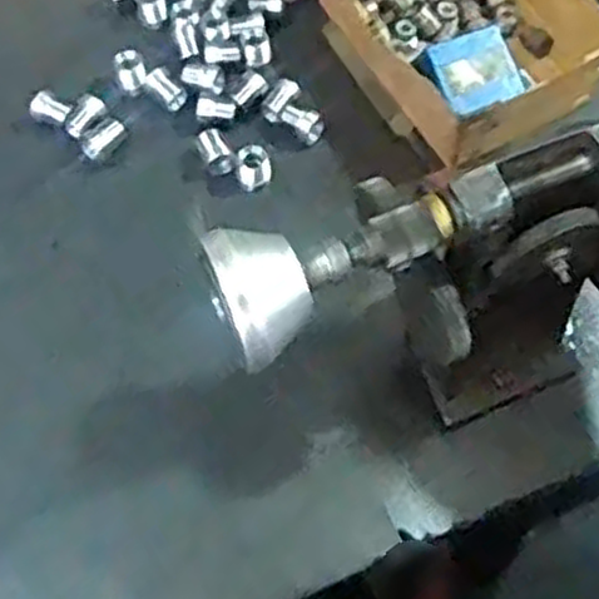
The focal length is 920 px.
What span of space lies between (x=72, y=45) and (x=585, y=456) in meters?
0.399

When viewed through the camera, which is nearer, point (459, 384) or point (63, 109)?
point (459, 384)

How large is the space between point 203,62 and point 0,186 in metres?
0.146

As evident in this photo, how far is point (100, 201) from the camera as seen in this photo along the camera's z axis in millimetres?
549

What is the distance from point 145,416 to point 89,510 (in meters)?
0.053

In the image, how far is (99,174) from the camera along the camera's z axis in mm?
553

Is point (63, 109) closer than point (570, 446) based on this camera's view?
No

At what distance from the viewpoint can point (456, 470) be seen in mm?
487

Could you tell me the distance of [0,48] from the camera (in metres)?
0.585

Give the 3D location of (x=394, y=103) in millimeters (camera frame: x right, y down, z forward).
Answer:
(61, -127, 579)

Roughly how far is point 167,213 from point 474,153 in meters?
0.189

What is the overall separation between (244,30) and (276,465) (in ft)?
0.902

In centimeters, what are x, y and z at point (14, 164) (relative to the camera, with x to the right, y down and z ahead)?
(-17.3, -8.3, 55.8)

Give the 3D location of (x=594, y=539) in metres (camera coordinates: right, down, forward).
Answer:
(0.181, 0.145, 0.582)

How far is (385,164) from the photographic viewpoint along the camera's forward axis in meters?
0.582

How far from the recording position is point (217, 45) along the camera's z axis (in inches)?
22.79

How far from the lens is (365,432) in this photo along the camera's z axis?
1.597 ft

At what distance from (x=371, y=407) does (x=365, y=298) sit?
5.7cm

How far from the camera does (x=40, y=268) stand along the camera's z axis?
1.762 feet

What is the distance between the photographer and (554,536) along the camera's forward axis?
585 mm
